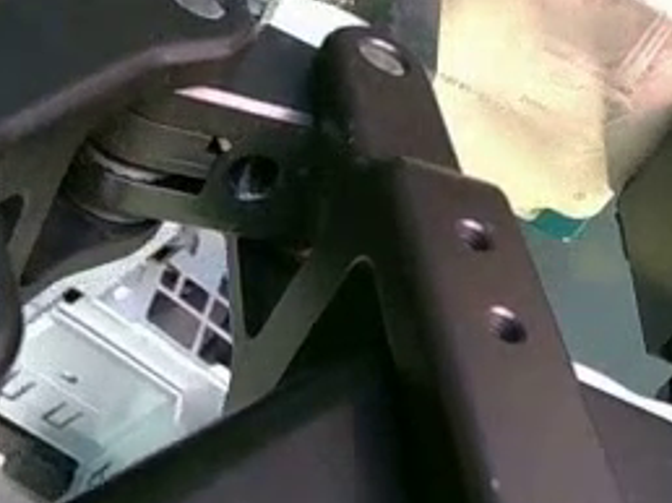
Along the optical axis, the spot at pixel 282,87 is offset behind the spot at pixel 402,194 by 1 inch.
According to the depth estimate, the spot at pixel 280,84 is 4 inches from the camera.
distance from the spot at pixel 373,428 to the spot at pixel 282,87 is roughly 2 inches
